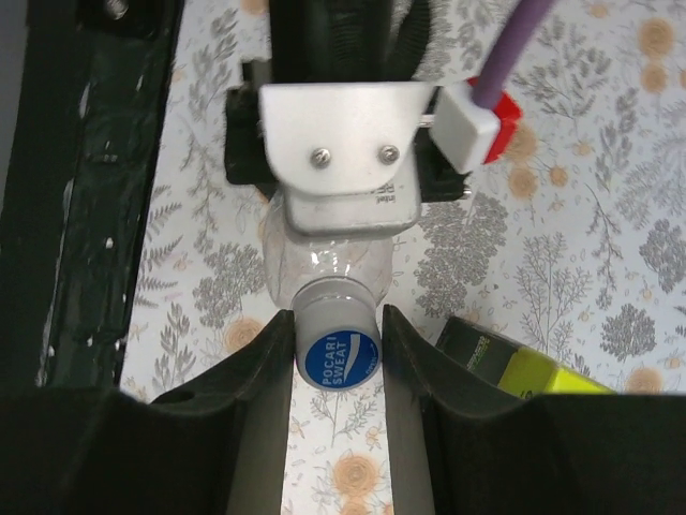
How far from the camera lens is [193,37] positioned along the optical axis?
384 mm

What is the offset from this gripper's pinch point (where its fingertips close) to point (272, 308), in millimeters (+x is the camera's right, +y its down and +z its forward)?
(-66, 25, 251)

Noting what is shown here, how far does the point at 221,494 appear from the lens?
0.212 ft

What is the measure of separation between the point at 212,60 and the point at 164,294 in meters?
0.22

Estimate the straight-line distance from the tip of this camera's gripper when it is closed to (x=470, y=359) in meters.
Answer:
0.22

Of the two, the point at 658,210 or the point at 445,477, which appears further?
the point at 658,210

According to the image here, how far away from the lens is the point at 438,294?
41.4cm

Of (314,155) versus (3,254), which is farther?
(3,254)

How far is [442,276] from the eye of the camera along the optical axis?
41.3 cm

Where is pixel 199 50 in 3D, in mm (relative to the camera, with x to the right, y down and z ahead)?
(-132, -194, 385)

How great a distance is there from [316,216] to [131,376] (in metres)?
0.35

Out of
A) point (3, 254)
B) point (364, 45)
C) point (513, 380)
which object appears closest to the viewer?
point (364, 45)

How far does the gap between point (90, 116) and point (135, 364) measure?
0.759 feet

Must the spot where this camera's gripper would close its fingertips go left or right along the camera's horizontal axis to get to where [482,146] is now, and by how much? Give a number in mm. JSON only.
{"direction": "right", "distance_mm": 38}

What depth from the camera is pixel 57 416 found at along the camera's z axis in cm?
3.3

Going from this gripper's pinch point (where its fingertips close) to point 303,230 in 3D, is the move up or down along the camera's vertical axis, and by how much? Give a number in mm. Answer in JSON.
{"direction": "up", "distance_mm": 28}

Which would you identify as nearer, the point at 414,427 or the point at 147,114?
the point at 414,427

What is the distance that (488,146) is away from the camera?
11.1 centimetres

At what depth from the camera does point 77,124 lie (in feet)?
1.24

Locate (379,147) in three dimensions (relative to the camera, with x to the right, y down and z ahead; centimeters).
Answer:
(1.0, -3.3, 12.0)

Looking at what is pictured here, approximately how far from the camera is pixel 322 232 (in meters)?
0.12

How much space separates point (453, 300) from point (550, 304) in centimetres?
10.1

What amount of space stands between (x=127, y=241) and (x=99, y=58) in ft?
0.55

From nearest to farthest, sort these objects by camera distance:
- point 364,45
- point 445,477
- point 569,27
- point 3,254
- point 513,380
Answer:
point 445,477 → point 364,45 → point 513,380 → point 3,254 → point 569,27

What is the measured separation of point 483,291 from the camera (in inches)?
16.44

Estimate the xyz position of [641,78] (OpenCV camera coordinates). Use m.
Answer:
(0.304, -0.187, 0.425)

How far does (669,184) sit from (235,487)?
52.3 cm
